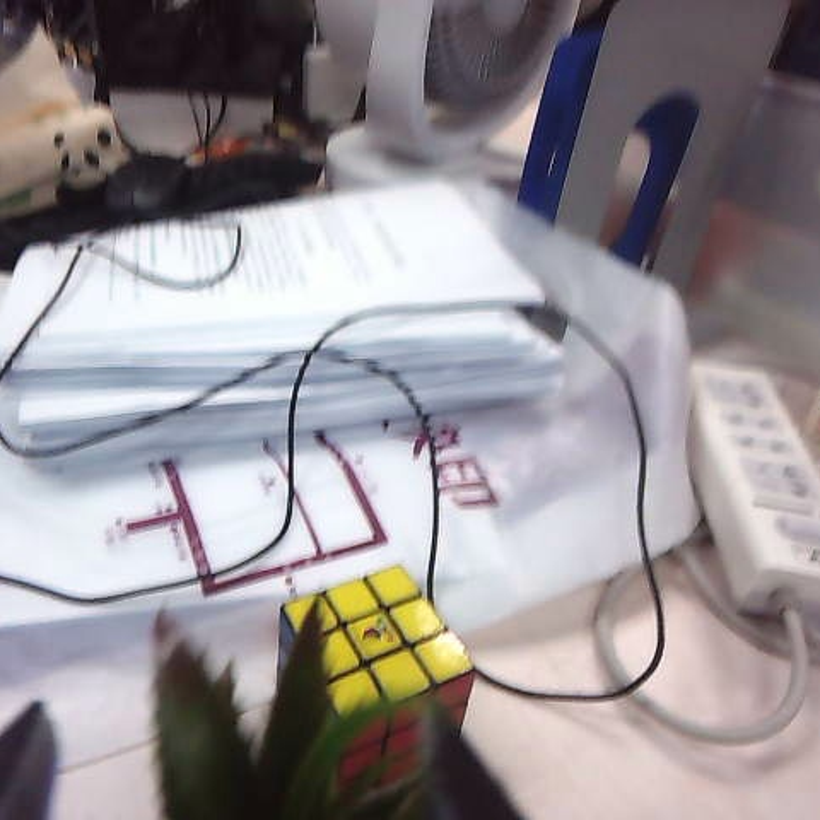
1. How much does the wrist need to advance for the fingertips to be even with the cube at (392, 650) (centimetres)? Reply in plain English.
The cube at (392, 650) lies ahead of the gripper tips, along the gripper axis, by 14.4 centimetres.
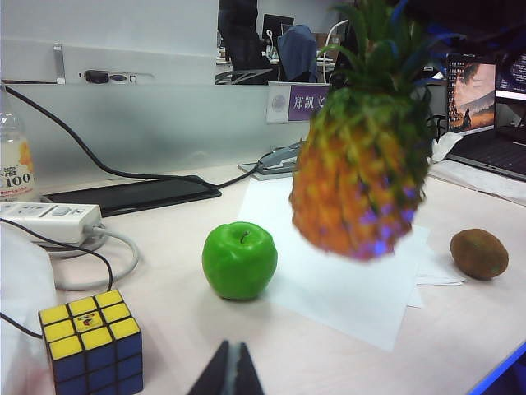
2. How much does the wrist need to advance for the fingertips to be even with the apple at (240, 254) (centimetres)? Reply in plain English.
The apple at (240, 254) lies ahead of the gripper tips, along the gripper axis, by 22.7 centimetres.
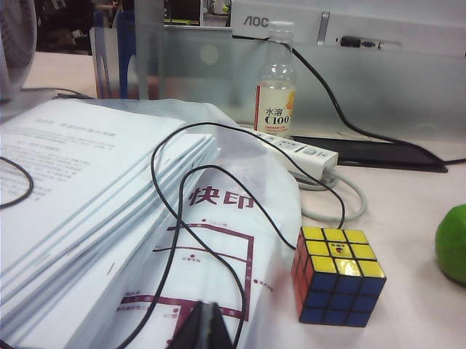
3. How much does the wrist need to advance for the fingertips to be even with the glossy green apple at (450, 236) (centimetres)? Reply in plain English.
The glossy green apple at (450, 236) lies ahead of the gripper tips, along the gripper axis, by 18.9 centimetres.
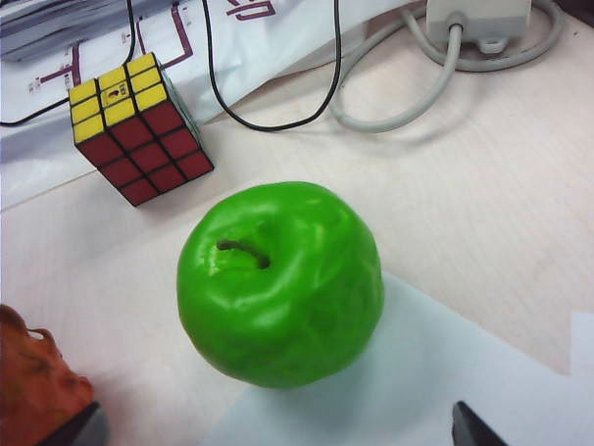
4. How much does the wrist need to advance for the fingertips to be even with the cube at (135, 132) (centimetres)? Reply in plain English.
The cube at (135, 132) lies ahead of the gripper tips, along the gripper axis, by 18.0 centimetres.
